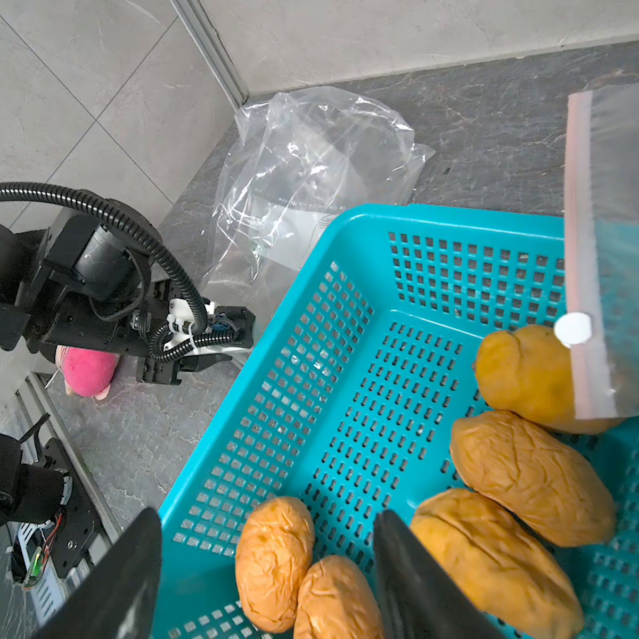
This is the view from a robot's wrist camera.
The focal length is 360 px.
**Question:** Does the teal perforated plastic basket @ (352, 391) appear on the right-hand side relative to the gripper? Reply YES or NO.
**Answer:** YES

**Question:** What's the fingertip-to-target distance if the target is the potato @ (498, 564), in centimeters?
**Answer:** about 17.5 centimeters

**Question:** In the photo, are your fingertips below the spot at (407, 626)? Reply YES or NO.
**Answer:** NO

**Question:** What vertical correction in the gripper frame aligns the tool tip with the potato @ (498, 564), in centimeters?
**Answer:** down: 11.0 centimeters

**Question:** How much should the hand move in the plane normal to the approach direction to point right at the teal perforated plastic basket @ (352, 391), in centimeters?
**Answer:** right: 7.5 centimeters, then down: 12.4 centimeters

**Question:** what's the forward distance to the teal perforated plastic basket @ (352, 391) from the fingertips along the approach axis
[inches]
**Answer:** about 8.6 inches

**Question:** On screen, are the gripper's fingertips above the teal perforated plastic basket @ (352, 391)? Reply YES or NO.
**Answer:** NO

